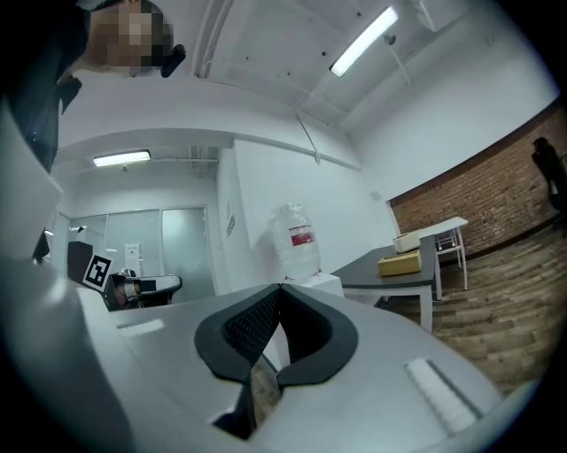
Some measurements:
How far is the tan box at 400,263 away from the table at 380,276?
5.3 in
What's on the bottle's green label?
The label is red, not green.
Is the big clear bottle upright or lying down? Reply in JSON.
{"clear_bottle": "upright"}
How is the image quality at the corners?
The corners are dark from the round fisheye lens.
Which is at less depth: the spot at pixel 225,134 or the table at 380,276?
The table at 380,276
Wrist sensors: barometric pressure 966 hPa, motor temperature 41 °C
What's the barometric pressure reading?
966 hPa
